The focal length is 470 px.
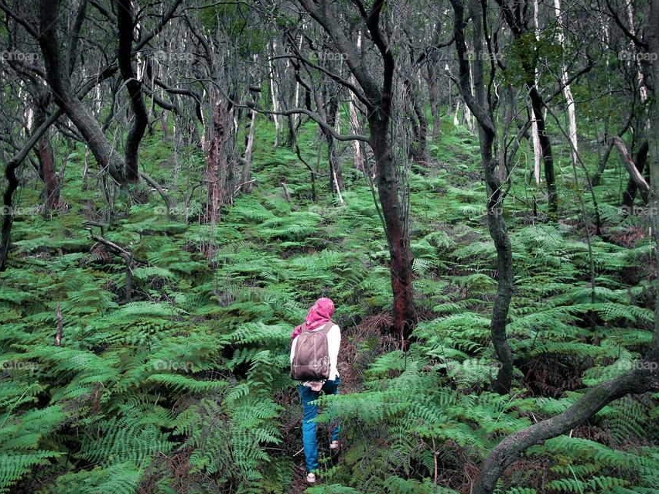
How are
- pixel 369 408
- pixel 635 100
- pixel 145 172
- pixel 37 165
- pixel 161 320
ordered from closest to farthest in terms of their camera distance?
1. pixel 369 408
2. pixel 161 320
3. pixel 635 100
4. pixel 145 172
5. pixel 37 165

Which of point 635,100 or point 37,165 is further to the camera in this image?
point 37,165

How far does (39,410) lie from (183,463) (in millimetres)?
1435

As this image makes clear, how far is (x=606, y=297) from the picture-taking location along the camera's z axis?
20.5ft

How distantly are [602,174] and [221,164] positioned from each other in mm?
10461

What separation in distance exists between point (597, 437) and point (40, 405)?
5430 millimetres

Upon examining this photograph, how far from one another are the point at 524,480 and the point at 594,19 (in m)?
10.7

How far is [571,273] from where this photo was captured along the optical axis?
713cm

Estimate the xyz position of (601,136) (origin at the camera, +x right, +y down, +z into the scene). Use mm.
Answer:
(8417, -3422, 15080)

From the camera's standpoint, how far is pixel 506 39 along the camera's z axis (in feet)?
46.0

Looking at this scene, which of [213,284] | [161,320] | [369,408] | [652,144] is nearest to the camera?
[652,144]

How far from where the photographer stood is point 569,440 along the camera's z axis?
3807mm

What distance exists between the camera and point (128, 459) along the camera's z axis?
4038mm

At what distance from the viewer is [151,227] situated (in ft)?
27.4

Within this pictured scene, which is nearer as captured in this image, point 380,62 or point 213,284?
point 213,284

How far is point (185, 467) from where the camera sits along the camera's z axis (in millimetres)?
3958

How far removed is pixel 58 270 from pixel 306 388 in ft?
16.9

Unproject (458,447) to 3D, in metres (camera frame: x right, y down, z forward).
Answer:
(1.15, 1.80, 4.24)

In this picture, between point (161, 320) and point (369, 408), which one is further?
point (161, 320)

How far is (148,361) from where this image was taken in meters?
5.05

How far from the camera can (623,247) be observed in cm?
829

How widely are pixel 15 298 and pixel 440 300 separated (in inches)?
230

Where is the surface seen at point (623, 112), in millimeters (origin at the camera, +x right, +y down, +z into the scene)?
(7556, -3463, 12572)
